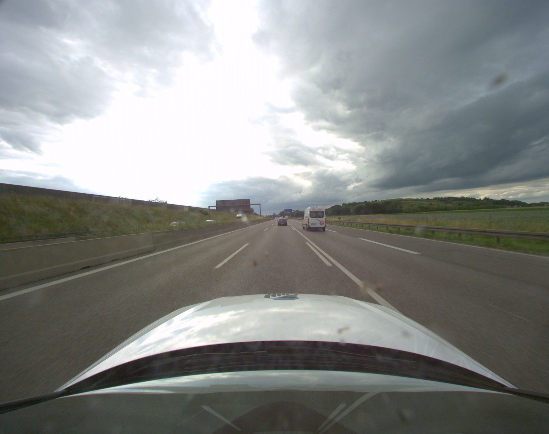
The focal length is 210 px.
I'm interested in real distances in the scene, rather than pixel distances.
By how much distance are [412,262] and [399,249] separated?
101 inches

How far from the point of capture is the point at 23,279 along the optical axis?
5039mm

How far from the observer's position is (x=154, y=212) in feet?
188

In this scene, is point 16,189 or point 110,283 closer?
point 110,283

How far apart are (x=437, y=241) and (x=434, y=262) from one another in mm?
6362

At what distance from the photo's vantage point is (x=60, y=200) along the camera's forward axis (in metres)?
34.6

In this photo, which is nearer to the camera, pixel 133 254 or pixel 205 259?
pixel 205 259

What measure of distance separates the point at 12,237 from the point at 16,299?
2599cm

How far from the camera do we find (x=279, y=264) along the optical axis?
21.7 feet

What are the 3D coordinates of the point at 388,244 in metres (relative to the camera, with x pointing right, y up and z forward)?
(5.80, -1.47, 10.81)

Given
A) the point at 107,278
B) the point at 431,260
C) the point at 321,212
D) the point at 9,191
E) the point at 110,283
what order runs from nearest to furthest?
the point at 110,283 → the point at 107,278 → the point at 431,260 → the point at 321,212 → the point at 9,191

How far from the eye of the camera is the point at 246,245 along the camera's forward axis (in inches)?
453

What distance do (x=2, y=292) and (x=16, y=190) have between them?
136ft

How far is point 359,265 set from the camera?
20.4ft

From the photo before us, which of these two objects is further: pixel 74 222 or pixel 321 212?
pixel 74 222

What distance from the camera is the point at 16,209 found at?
26.7 m

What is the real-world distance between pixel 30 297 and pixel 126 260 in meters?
3.67

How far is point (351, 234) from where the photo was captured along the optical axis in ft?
56.4

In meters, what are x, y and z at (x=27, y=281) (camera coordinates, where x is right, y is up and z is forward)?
(-6.19, -1.59, 5.08)

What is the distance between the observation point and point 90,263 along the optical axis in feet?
22.2

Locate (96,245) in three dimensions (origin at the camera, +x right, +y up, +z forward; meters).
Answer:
(-6.33, -1.03, 7.14)

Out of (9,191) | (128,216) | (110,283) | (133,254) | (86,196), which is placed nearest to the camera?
(110,283)

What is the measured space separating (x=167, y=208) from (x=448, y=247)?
75.6 metres
